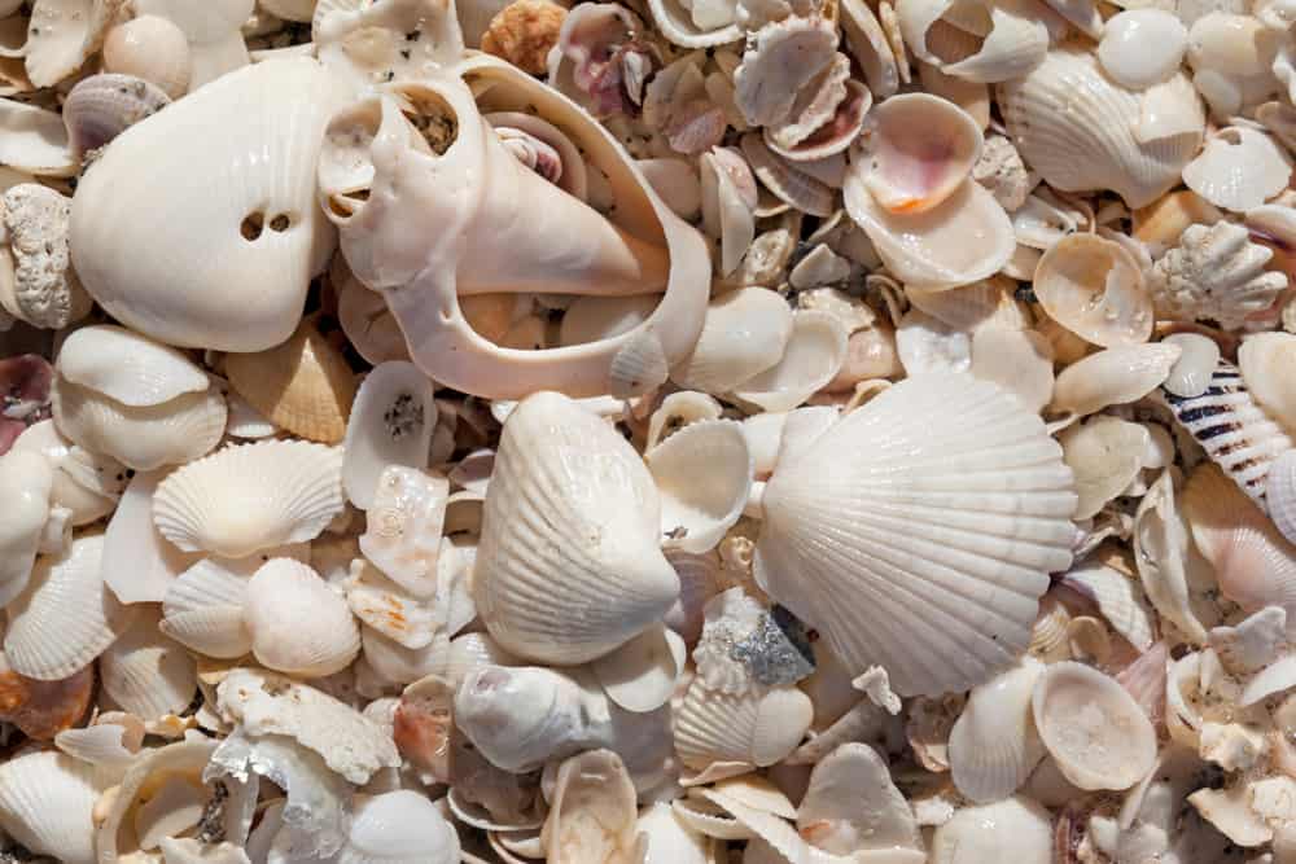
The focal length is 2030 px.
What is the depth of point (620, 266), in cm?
30.2
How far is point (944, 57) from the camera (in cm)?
30.7
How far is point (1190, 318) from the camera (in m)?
0.304
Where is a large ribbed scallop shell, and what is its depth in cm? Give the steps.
Position in the image: (920, 531)
Endpoints: (824, 635), (1034, 415)
Size in the image = √((1034 − 824)² + (635 − 415)²) = 304 px
Actual size ≈ 4.4 cm
Distance from the camera = focal length × actual size ÷ size in the image = 2030 × 4.4 ÷ 304 = 29.4 cm
